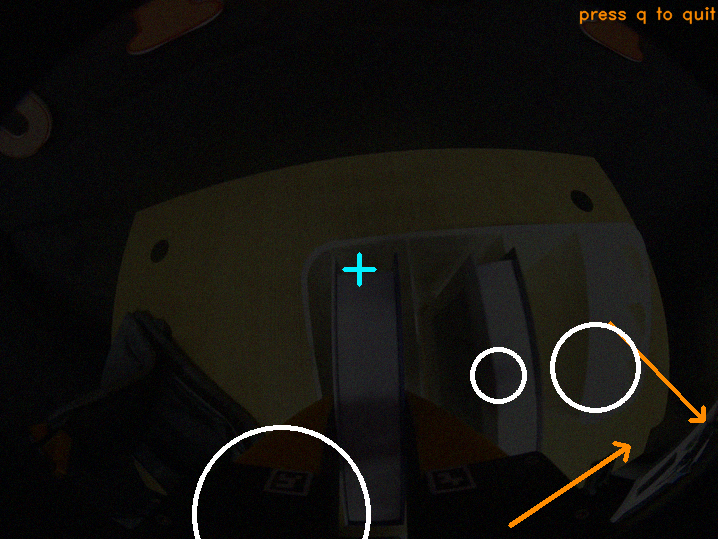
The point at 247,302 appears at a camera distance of 0.42 metres.
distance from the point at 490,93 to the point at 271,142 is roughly 0.36 metres
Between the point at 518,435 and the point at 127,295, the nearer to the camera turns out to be the point at 518,435.
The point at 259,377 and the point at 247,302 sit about 0.14 metres from each other.
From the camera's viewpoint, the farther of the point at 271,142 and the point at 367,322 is the point at 271,142.
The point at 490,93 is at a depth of 0.30 metres.
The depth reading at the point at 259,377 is 0.37 metres.
